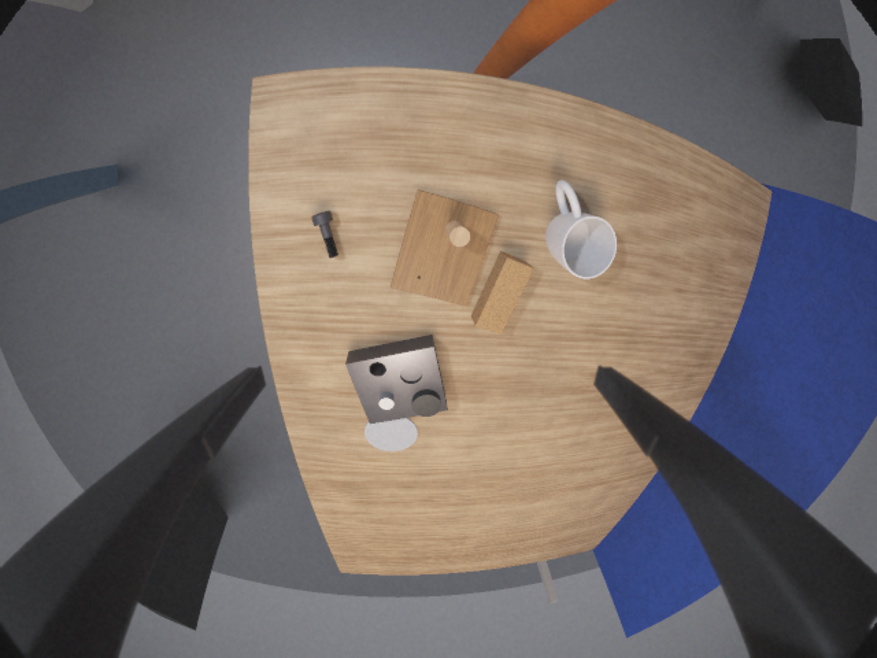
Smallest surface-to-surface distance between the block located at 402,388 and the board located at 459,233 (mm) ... 52
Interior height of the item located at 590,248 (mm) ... 56
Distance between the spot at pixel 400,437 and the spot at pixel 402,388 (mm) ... 126
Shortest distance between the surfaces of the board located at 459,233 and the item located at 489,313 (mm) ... 14
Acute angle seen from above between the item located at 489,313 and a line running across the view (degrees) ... 69
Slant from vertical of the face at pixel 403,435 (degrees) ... 90
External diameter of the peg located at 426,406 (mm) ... 39
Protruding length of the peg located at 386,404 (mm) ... 14
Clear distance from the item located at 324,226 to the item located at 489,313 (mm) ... 179
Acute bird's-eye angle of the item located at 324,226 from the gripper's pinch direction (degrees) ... 78
